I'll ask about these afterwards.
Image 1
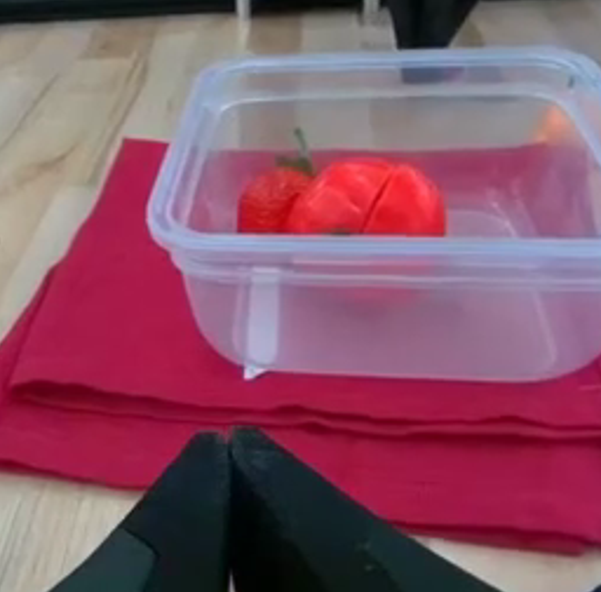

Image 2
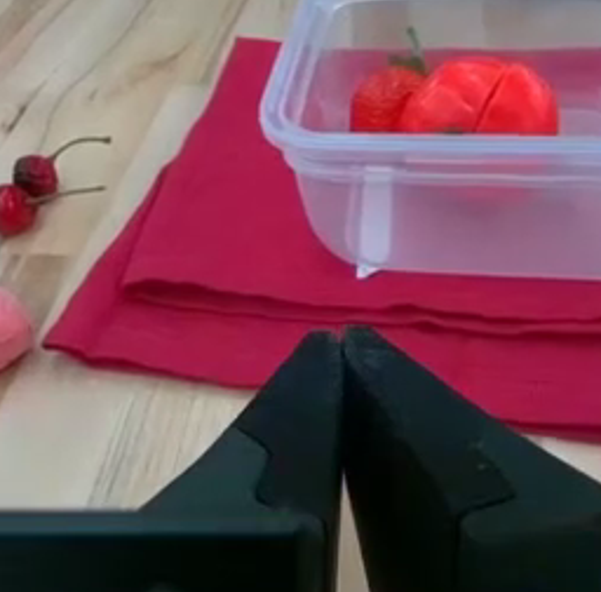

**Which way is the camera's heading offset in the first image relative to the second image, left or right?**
Right

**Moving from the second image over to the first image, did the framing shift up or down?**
Up

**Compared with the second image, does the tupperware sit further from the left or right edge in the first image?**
Right

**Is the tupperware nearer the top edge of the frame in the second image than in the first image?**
Yes

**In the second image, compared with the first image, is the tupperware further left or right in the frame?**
Right

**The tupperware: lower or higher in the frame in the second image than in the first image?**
Higher

